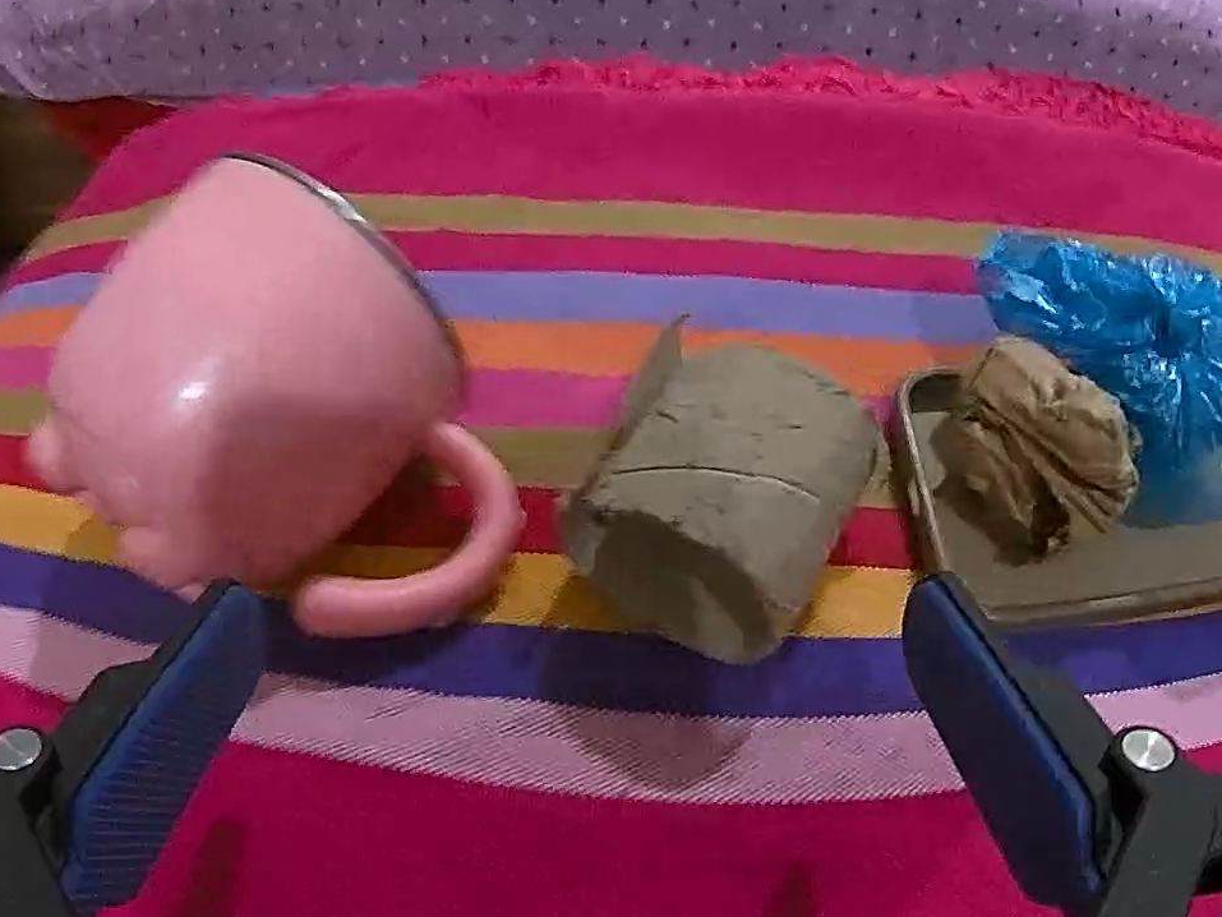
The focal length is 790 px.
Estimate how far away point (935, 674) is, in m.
0.09
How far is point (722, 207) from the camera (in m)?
0.24
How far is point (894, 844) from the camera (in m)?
0.12
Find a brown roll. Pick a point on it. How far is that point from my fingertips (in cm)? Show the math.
Where the fingertips would meet: at (577, 572), depth ≈ 13.1 cm
Brown roll: at (731, 478), depth ≈ 13.7 cm
Forward = object depth - fingertip depth = 13.7 - 13.1 = 0.6 cm
Right of the fingertips ≈ 2.7 cm
Down from the fingertips ≈ -1.5 cm
Distance = √(forward² + right² + down²) = √(0.6² + 2.7² + (-1.5)²) = 3.1 cm
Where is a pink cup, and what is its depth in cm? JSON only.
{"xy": [262, 363], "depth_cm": 12.9}
